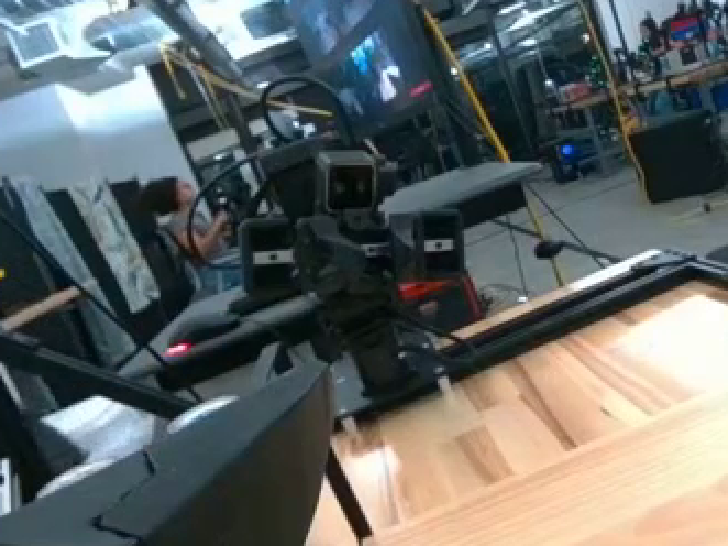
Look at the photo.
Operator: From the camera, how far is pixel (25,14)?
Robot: About 4.433 metres
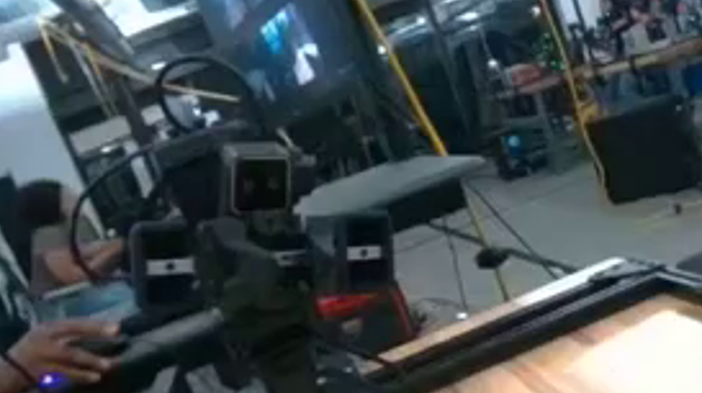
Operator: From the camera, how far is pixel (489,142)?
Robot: About 4.942 metres
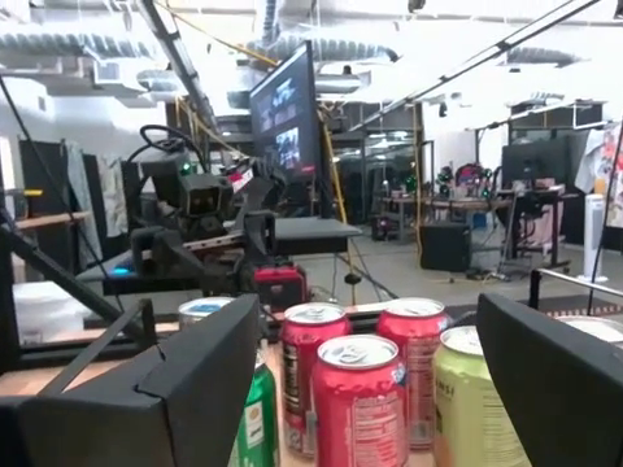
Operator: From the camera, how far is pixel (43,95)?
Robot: About 4.907 metres
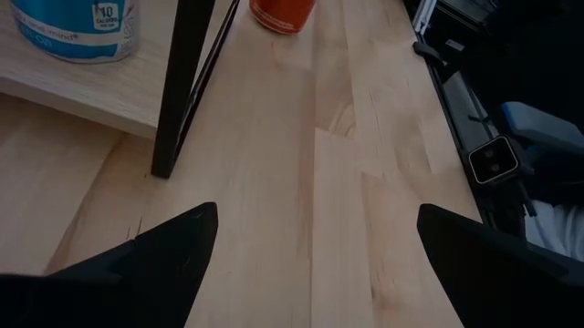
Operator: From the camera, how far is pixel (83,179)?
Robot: About 0.164 metres
